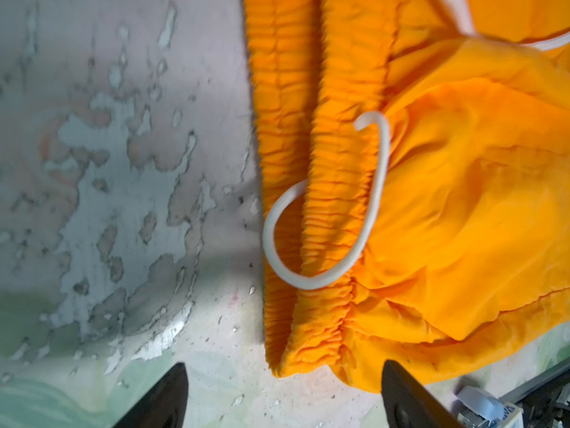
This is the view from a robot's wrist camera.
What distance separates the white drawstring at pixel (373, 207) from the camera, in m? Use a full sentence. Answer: From where the picture was taken, the white drawstring at pixel (373, 207) is about 0.106 m away.
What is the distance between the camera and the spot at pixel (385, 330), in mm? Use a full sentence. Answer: Looking through the camera, the spot at pixel (385, 330) is about 132 mm away.
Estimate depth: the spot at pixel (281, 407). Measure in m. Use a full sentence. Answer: From where the picture was taken, the spot at pixel (281, 407) is about 0.144 m away.
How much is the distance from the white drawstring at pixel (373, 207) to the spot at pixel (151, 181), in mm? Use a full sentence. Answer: The estimated distance from the spot at pixel (151, 181) to the white drawstring at pixel (373, 207) is 95 mm.
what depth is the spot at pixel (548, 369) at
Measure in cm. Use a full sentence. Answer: Measured from the camera, the spot at pixel (548, 369) is 32.5 cm away.
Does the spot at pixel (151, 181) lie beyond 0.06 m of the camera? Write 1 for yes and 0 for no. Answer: 1
